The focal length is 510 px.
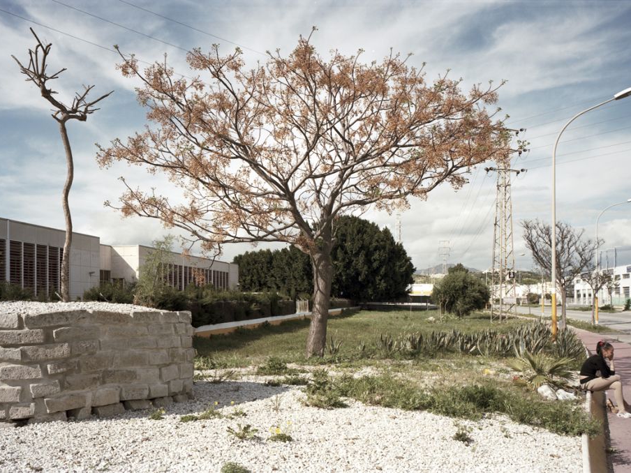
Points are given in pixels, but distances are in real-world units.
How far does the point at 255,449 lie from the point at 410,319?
26775mm

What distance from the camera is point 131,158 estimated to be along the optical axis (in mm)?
12207

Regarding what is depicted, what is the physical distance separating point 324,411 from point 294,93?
330 inches

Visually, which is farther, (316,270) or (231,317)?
(231,317)

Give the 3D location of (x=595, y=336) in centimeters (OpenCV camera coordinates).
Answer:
(1274, 456, 2327)

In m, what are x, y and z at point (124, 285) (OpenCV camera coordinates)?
(-8.01, 2.07, 21.64)

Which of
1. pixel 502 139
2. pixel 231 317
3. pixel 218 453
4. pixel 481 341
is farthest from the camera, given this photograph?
pixel 231 317

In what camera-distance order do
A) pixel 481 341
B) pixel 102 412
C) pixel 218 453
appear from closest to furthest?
1. pixel 218 453
2. pixel 102 412
3. pixel 481 341

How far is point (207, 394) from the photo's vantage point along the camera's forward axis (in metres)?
7.67

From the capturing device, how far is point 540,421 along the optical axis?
6.90 meters

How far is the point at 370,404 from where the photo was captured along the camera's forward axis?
7251 mm

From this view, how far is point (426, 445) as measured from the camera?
5633 millimetres

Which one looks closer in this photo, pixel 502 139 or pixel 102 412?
pixel 102 412

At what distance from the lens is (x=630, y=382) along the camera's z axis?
457 inches

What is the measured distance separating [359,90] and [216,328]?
37.3ft

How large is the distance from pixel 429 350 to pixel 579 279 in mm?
25101

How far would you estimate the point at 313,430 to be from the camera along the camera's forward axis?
232 inches

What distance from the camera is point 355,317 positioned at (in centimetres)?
3376

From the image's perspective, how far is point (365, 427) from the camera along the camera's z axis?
240 inches

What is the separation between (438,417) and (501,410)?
1.15m

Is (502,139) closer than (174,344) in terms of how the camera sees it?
No

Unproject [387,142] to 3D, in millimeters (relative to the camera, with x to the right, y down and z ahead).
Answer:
(1729, -2267, 12382)

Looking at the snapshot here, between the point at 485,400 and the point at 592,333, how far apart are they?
21025mm
